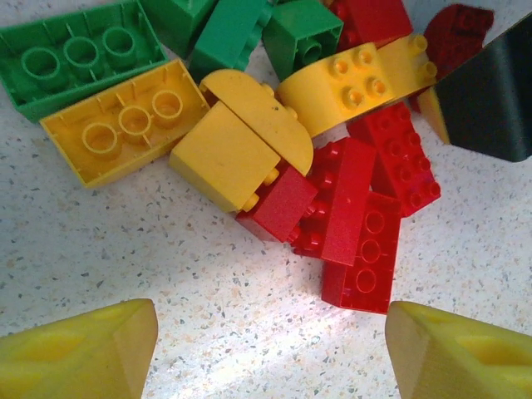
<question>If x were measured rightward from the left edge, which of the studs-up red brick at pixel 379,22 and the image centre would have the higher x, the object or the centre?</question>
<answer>the object</answer>
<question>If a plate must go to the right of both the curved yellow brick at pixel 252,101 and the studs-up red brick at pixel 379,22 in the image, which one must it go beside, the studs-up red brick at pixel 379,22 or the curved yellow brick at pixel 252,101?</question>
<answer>the studs-up red brick</answer>
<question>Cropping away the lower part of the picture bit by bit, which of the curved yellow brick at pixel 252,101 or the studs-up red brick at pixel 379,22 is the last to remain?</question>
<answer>the studs-up red brick</answer>
